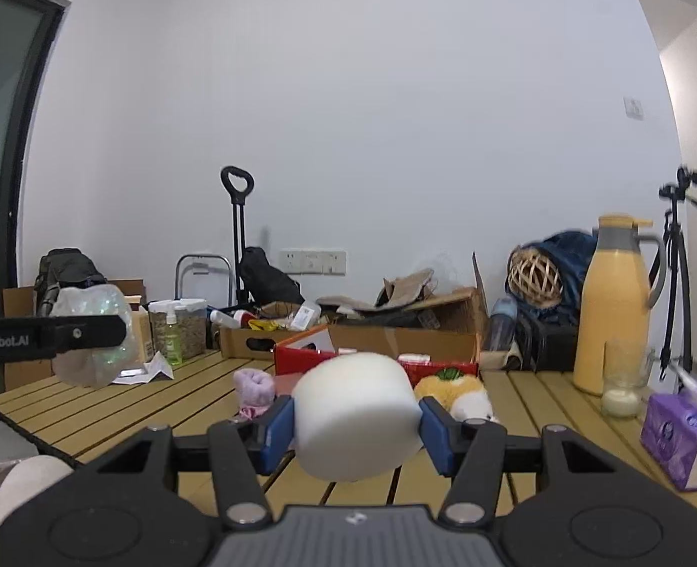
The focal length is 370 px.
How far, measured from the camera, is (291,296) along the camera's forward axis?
117.2cm

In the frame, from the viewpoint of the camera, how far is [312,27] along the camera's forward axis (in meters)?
1.318

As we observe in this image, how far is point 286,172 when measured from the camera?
138.2 cm

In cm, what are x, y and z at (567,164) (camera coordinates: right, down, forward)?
(78.1, -44.7, 112.9)

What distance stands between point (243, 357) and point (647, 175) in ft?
4.985

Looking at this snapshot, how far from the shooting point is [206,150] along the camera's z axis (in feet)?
4.784

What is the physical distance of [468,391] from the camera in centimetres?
44.1

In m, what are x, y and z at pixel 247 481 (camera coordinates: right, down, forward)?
(-0.020, 0.039, 0.064)

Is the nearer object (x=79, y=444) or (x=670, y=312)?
(x=79, y=444)

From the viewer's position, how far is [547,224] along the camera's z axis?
1162 mm

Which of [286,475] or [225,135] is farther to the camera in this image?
[225,135]

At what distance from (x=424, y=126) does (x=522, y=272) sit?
24.47 inches

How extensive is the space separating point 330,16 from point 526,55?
82.1 centimetres

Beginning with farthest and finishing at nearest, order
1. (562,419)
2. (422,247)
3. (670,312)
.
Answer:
1. (422,247)
2. (670,312)
3. (562,419)

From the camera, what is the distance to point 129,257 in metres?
1.587

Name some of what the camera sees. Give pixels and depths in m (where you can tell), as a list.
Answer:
- purple tissue pack (694, 436)
- candle (621, 381): 0.413 m
- white foam sponge (356, 421): 0.114 m
- pink sock (255, 391): 0.452 m
- red cardboard box (307, 358)
- yellow thermos jug (614, 311): 0.495 m

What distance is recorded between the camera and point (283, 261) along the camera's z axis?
4.618 feet

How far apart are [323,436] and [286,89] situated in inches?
60.19
